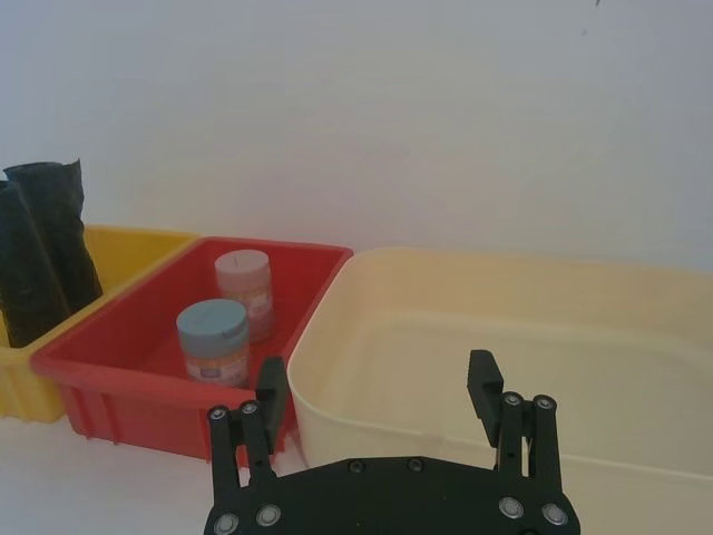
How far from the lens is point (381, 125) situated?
1.504 feet

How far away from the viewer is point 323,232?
1.719ft

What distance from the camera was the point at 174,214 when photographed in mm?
560

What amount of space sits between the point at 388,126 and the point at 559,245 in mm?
222

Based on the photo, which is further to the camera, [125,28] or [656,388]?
[125,28]

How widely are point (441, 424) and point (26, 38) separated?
615 mm

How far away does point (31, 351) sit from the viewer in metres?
0.301

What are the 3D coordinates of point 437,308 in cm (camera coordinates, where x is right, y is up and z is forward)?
(8.1, -4.2, 45.1)

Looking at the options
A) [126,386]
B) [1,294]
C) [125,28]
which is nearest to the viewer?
[126,386]

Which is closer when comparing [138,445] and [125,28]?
[138,445]

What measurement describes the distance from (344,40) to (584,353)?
1.243 ft

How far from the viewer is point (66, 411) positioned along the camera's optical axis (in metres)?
0.311

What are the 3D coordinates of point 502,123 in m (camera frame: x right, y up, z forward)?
(0.141, 0.141, 0.427)

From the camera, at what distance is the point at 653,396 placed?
359mm

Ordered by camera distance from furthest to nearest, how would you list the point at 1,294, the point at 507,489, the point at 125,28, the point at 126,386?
the point at 125,28 → the point at 1,294 → the point at 126,386 → the point at 507,489

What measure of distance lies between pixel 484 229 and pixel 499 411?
14.07 inches

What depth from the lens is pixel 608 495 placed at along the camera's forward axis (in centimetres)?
19.3

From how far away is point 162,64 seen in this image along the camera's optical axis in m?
0.490

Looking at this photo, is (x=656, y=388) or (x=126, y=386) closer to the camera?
(x=126, y=386)

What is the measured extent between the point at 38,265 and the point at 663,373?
1.760ft

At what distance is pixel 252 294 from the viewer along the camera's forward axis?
0.393 metres

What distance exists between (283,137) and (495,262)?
26.7 cm

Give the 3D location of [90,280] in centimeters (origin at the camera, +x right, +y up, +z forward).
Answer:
(-25.9, -1.2, 42.0)
